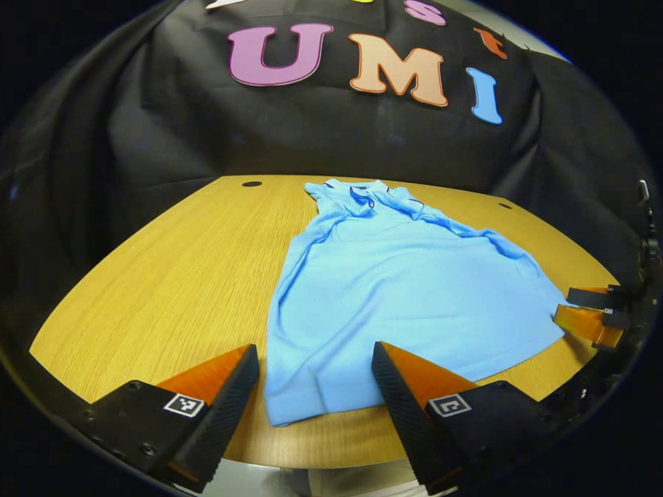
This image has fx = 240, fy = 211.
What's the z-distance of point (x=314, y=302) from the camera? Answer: 20.8cm.
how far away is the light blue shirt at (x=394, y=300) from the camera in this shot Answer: 21.3cm.
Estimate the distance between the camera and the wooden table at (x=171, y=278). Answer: 21.1cm.
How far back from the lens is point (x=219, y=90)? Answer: 47.8cm.
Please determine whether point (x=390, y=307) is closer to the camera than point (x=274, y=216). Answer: Yes.
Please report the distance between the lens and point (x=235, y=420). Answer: 7.4cm.
